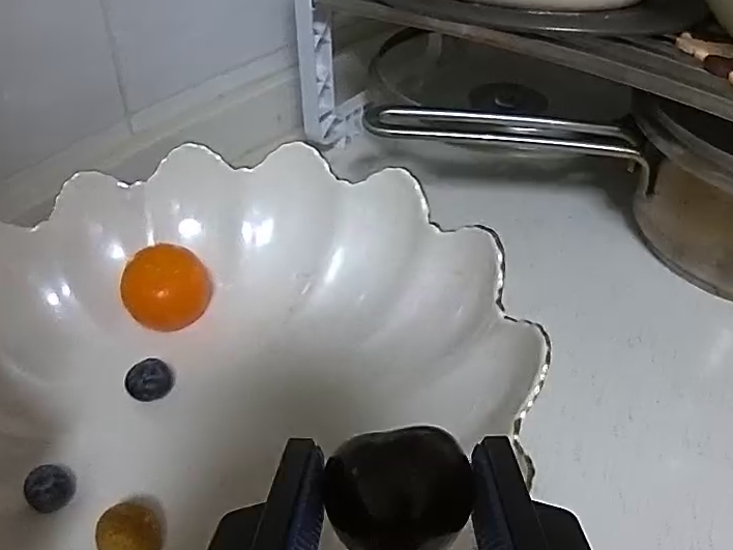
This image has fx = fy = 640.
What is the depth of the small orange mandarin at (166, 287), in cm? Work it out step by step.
True size ≈ 4.3 cm
Endpoints: (166, 243), (166, 330)
Size in the image = 330 - 243 = 87 px
Distance from the camera = focal length × true size / size in the image = 640 × 4.3 / 87 = 31.6 cm
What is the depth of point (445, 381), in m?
0.267
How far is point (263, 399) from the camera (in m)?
0.284
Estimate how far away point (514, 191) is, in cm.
41.9
